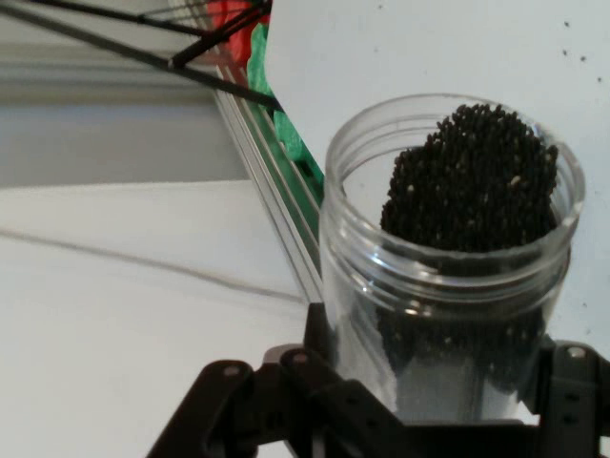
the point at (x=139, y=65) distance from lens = 105.0 centimeters
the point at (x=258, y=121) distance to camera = 95.3 centimeters
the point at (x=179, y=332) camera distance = 69.2 centimeters
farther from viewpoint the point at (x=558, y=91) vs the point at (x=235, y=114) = the point at (x=235, y=114)
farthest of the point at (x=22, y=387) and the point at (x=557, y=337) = the point at (x=22, y=387)
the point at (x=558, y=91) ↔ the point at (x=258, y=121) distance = 66.0 centimeters
